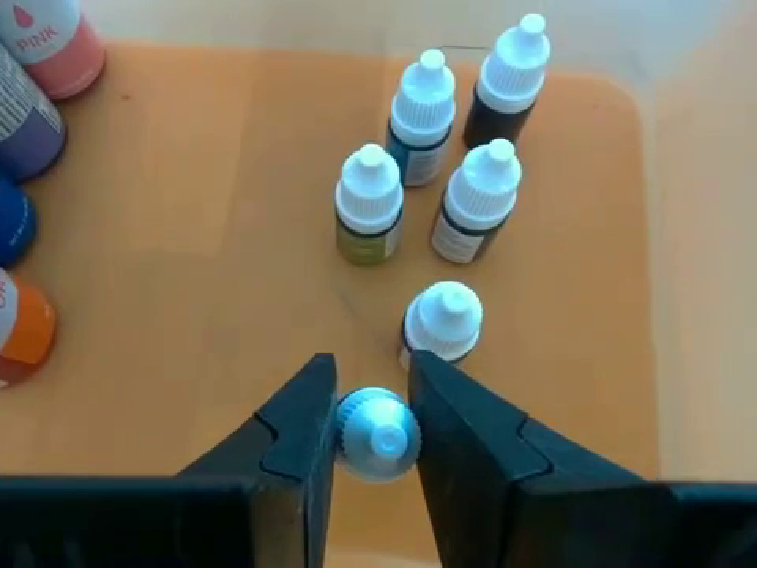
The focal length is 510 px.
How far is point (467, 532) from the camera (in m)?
0.08
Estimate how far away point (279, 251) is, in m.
0.16
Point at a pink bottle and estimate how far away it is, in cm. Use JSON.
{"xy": [43, 30], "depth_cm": 15.8}
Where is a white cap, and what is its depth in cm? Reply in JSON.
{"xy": [513, 68], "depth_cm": 13.2}
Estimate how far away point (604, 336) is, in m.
0.15
